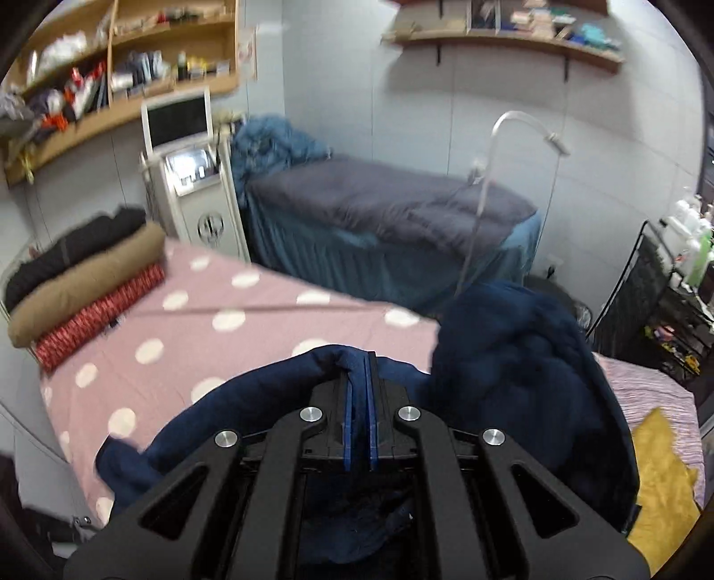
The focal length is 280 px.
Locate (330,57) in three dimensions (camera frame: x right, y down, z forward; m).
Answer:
(-0.188, -1.749, 1.505)

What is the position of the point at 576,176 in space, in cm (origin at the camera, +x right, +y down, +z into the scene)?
(98.9, -51.2, 84.5)

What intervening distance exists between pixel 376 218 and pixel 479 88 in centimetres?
92.2

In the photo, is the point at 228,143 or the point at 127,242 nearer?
the point at 127,242

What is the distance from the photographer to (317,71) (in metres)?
1.659

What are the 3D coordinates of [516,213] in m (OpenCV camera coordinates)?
(0.589, -0.280, 0.852)

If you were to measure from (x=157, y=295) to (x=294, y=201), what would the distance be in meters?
0.836

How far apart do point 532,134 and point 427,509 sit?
141.0 centimetres

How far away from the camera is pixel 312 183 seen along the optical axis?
1321mm

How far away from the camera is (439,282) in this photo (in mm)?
861

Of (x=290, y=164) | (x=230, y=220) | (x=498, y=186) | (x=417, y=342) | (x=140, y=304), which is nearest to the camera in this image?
(x=417, y=342)

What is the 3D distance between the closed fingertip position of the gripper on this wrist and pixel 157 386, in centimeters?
46.5

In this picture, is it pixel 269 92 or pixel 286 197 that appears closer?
pixel 286 197

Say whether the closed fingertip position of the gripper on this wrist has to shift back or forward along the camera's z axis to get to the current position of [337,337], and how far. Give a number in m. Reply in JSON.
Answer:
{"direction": "forward", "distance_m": 0.365}

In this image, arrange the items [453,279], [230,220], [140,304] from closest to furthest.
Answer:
[140,304], [453,279], [230,220]

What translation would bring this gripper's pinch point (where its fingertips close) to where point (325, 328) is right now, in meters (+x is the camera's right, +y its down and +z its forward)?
(-0.056, 0.035, 0.385)

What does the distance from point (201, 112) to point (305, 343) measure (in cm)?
129.2

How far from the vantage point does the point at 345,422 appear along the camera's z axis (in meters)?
0.075

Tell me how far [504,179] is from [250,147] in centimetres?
146.1

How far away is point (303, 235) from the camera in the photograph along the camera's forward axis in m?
1.327

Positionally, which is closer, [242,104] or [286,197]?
[286,197]

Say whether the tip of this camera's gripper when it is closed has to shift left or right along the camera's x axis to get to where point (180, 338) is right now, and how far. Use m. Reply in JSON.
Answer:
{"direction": "left", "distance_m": 0.366}

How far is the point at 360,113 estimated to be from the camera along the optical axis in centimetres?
159.7

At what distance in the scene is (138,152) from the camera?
1067 mm

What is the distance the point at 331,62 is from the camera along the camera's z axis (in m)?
1.522

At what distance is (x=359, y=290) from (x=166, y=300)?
77.5 centimetres

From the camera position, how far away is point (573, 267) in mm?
1035
